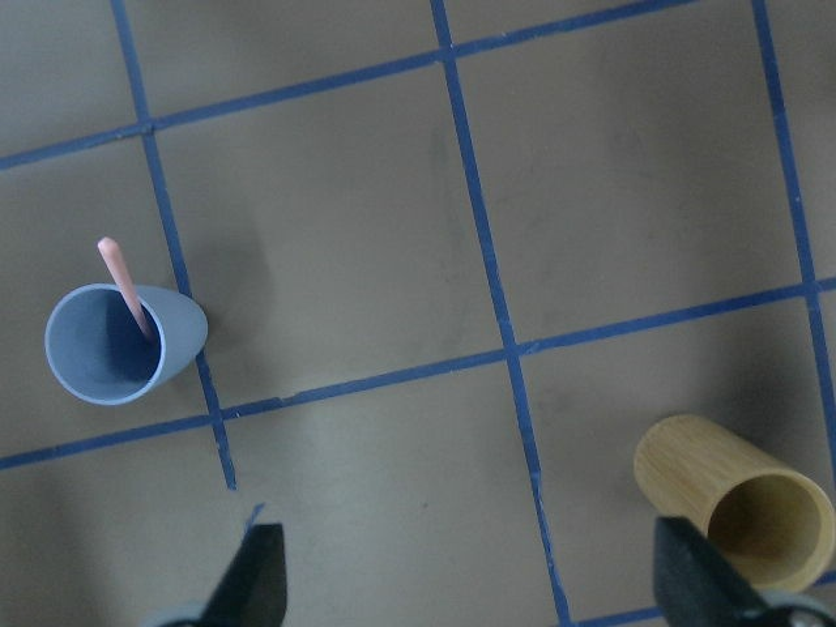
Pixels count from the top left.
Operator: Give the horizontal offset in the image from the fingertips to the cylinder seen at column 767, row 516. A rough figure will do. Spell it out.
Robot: Right twenty-two centimetres
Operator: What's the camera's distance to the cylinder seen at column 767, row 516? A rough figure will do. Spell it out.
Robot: Forty centimetres
